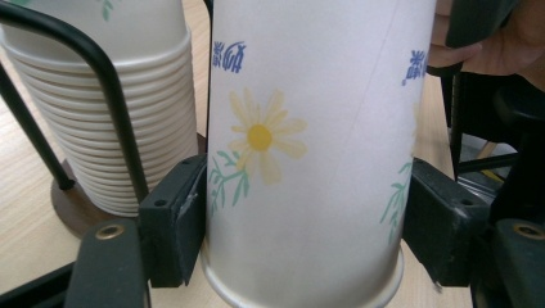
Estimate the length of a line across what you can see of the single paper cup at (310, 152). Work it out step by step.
Physical size ≈ 4.5 cm
Edges: (209, 149), (412, 156)
Apparent size = sqrt((412 - 209)^2 + (156 - 149)^2) = 203 px
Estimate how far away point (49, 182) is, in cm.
18.6
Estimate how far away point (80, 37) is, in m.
0.085
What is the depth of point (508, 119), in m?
0.308
